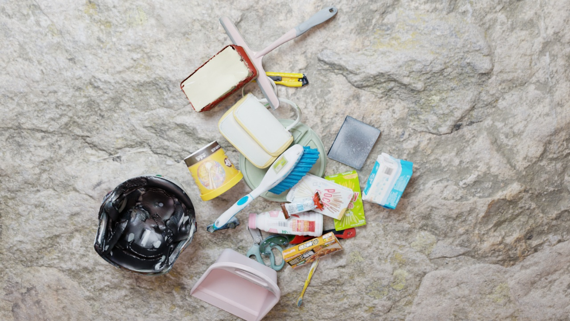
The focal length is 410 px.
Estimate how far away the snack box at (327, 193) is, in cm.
106.2
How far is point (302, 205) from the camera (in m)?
1.027
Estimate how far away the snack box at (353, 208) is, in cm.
110.0
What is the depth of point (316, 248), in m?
1.112
